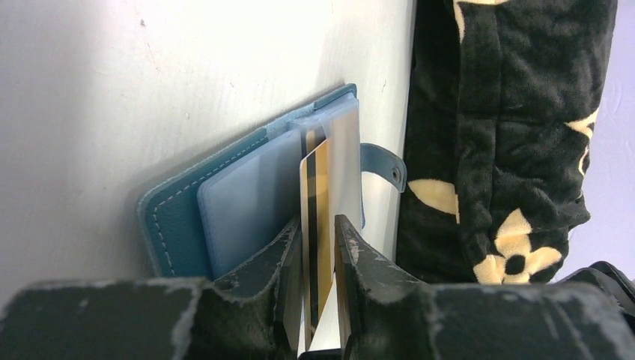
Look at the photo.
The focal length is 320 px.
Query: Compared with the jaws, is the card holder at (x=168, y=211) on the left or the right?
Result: left
